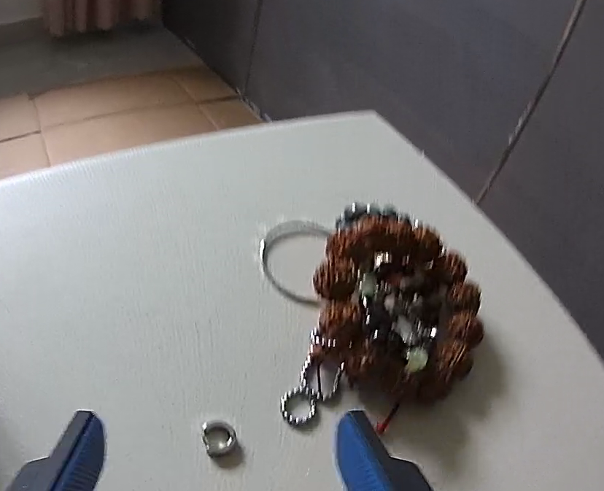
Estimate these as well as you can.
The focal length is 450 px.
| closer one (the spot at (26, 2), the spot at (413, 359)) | the spot at (413, 359) |
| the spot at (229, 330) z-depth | 189 mm |
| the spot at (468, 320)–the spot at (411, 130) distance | 628 mm |
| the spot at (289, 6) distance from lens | 942 mm |
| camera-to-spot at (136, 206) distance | 225 mm |
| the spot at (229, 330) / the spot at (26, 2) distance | 1654 mm |
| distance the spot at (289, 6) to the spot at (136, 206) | 896 mm |
